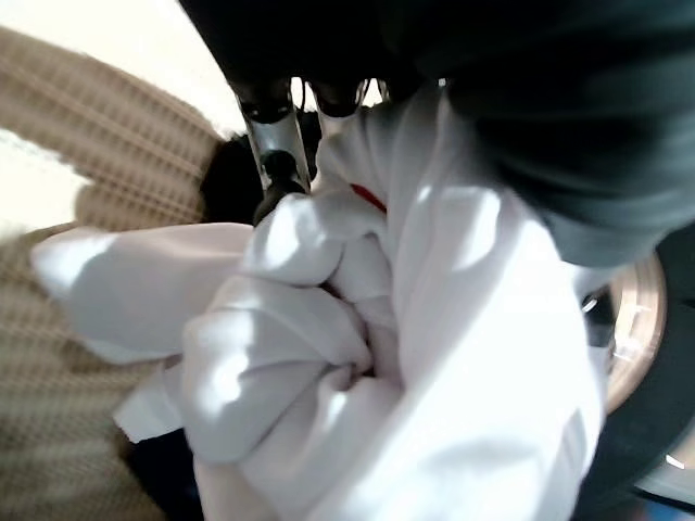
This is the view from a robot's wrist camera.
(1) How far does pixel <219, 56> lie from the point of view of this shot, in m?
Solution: 0.088m
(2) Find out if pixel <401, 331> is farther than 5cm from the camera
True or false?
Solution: True
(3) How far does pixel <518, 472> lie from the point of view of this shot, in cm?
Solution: 7.3cm
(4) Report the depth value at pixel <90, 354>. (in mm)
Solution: 200mm
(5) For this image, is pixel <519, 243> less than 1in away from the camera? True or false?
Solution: False
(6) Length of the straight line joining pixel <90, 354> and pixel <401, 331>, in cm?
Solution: 20.8cm
